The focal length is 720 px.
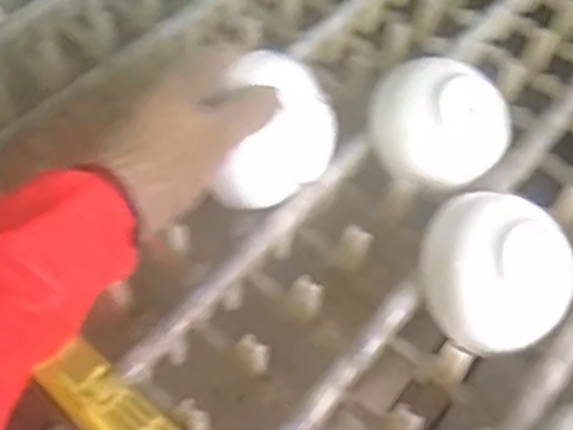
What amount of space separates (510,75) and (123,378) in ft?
1.28

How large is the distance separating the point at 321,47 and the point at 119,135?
28.5 centimetres

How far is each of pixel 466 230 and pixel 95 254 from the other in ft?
0.77

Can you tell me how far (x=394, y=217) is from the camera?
0.55 m

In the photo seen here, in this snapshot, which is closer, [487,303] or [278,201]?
[487,303]

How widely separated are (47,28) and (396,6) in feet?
1.06

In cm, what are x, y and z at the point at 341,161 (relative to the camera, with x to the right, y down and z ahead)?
(4.1, -4.0, 53.5)

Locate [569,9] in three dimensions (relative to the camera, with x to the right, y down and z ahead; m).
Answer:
(0.269, -0.194, 0.661)

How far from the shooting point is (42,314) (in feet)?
1.16

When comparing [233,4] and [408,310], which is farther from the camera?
[233,4]

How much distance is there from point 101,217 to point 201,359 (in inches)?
15.54

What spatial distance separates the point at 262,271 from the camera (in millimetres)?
522

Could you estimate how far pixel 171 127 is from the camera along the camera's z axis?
39.5 centimetres

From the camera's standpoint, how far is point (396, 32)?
2.071 feet

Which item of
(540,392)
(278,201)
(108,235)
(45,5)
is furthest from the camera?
(45,5)

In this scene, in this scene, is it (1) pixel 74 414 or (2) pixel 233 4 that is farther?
(2) pixel 233 4

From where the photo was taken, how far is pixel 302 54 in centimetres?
60.8

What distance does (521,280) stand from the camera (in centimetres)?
46.0

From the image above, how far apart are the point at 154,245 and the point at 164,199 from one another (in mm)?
133

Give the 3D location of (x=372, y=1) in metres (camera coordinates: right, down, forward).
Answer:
(0.079, -0.198, 0.656)

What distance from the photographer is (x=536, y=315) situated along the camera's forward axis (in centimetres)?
46.8

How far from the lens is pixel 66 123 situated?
23.22 inches

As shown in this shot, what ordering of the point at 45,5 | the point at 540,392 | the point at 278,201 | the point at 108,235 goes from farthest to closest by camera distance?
the point at 45,5 > the point at 278,201 > the point at 540,392 > the point at 108,235
